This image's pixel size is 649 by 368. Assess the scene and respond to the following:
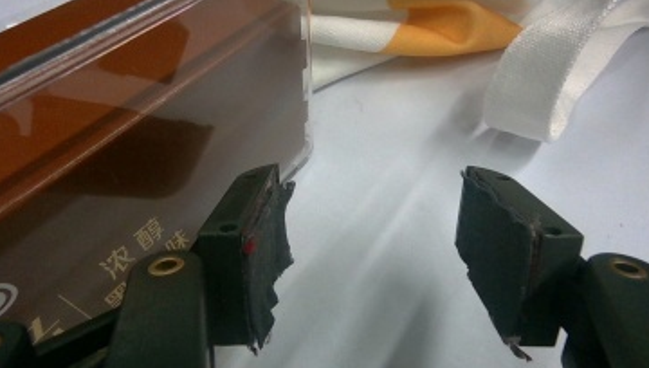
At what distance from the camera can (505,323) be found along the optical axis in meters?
0.078

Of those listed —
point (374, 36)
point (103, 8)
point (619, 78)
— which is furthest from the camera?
point (619, 78)

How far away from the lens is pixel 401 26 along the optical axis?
0.160 m

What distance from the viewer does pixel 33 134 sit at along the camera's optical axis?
0.222ft

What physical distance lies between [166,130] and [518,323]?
81 millimetres

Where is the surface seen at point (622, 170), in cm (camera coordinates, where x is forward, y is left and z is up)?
(15.1, -11.8, 0.5)

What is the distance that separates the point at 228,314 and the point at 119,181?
0.118ft

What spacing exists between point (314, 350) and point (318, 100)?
0.104 m

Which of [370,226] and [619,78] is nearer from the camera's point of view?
[370,226]

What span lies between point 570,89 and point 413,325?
0.430 ft

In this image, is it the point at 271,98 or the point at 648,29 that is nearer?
the point at 271,98

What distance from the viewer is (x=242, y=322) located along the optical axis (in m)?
0.067

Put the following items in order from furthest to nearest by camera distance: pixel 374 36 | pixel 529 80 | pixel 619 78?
pixel 619 78
pixel 374 36
pixel 529 80

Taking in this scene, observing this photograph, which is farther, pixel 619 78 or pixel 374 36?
pixel 619 78

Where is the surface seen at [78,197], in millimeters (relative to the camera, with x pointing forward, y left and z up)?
(74, 46, -3)

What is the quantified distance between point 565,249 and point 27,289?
0.318 ft

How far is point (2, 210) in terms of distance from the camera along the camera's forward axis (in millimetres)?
64

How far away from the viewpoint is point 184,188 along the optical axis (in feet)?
0.282

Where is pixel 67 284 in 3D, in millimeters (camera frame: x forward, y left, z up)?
(79, 51, -20)

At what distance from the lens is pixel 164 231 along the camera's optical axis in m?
0.086

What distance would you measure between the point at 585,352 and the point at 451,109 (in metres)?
0.123

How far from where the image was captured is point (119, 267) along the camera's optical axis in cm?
7.9

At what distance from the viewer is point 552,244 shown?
0.221ft
